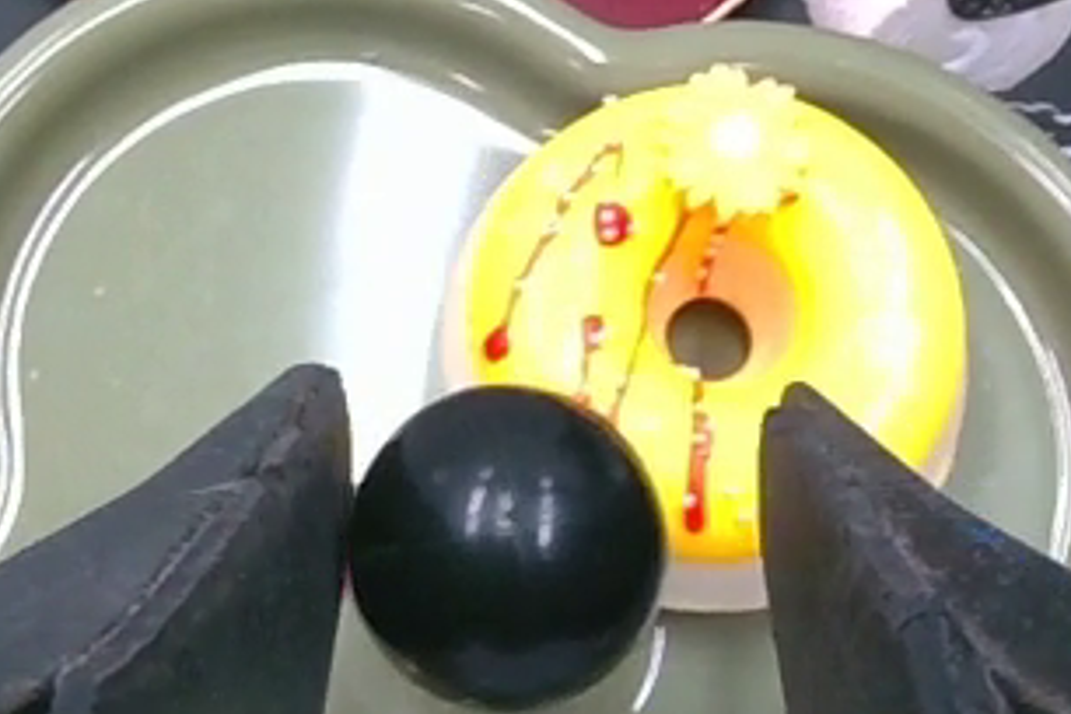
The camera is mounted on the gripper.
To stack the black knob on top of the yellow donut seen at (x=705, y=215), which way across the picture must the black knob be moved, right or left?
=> right
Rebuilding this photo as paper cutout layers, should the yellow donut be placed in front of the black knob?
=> no
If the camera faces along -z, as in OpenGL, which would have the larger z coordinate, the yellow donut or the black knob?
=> the black knob
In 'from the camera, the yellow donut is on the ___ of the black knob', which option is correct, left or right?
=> right
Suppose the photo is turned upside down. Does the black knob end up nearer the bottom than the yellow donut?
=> no
